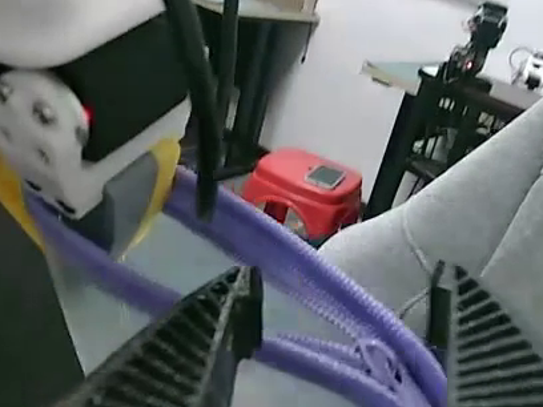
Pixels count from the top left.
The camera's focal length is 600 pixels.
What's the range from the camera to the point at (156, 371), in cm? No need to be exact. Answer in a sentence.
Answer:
Along the camera's viewing axis, the point at (156, 371) is 10 cm out.
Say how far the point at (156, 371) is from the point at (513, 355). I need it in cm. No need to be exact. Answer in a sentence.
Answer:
From the point at (156, 371) to the point at (513, 355) it is 6 cm.
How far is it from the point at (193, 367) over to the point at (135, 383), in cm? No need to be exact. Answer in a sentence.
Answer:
In the real scene, the point at (193, 367) and the point at (135, 383) are separated by 1 cm, point to point.
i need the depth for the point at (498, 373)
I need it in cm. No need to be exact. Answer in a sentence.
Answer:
The point at (498, 373) lies at roughly 9 cm from the camera.
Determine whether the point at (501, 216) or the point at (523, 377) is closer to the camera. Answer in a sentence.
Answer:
Of the point at (501, 216) and the point at (523, 377), the lower depth value goes to the point at (523, 377).
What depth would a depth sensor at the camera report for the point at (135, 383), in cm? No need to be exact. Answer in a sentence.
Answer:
The estimated depth of the point at (135, 383) from the camera is 9 cm.
